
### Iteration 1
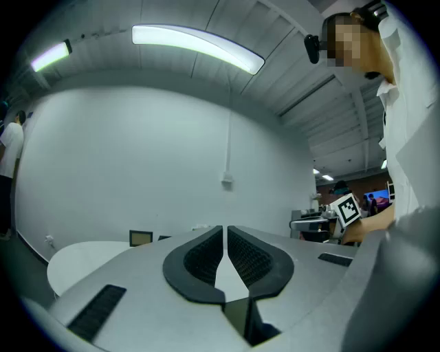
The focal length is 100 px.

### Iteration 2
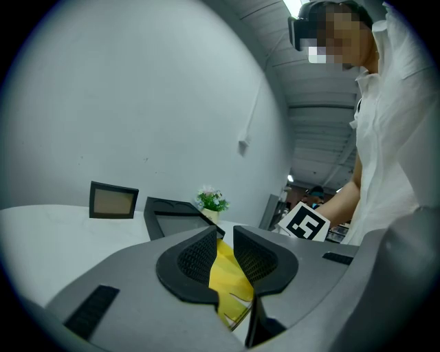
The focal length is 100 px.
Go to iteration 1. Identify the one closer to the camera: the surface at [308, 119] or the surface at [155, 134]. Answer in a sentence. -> The surface at [155, 134] is nearer the lens.
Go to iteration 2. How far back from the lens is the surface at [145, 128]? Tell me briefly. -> Looks like 331 mm.
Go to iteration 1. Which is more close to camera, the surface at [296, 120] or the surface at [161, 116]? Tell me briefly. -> Going with the surface at [161, 116].
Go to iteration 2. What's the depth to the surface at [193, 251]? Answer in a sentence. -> I'd say 71 mm.
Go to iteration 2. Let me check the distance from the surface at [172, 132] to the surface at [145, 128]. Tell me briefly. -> Roughly 115 mm.
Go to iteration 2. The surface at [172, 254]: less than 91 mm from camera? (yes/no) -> yes
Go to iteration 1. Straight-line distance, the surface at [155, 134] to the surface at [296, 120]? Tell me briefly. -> Around 1909 mm, point to point.
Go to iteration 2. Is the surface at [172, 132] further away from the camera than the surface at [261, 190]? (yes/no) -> no
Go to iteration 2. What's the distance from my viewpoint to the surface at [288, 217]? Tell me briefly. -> Looks like 166 mm.
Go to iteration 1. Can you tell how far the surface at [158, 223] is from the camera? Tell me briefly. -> 658 mm, roughly.
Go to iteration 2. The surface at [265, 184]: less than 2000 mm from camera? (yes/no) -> yes
